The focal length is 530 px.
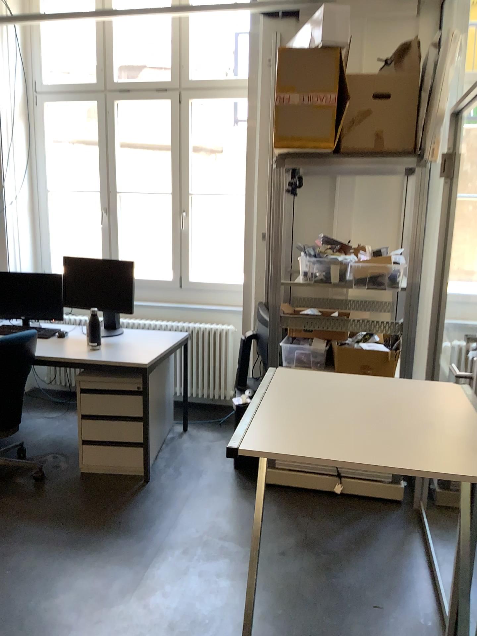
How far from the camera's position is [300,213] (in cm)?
355

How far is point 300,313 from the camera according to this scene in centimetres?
322

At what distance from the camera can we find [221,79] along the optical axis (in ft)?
13.2

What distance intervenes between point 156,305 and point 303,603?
9.13 ft

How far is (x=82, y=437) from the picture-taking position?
127 inches

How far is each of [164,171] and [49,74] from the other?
48.1 inches

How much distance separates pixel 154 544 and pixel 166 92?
3260 millimetres

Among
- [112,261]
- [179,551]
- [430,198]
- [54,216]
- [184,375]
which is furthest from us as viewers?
[54,216]

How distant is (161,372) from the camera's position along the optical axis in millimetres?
3516

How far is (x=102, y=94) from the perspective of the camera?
13.9 feet

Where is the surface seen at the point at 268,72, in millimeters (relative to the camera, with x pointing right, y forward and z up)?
(202, 3463, 1562)

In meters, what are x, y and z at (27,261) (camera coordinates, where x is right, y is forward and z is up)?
(-1.74, 4.38, 0.41)

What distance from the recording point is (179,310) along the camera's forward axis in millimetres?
4438

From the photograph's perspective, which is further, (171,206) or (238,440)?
(171,206)

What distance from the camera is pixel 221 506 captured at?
2.88 m

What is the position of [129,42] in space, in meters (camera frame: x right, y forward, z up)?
(-0.85, 4.16, 2.11)

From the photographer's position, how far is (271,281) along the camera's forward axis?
294 cm

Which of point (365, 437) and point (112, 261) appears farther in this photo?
point (112, 261)

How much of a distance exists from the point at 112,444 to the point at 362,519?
4.96 feet

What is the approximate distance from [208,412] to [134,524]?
1.55 meters

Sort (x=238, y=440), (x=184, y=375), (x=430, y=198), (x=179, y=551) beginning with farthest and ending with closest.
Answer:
(x=184, y=375), (x=430, y=198), (x=179, y=551), (x=238, y=440)

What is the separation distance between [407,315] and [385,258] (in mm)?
344
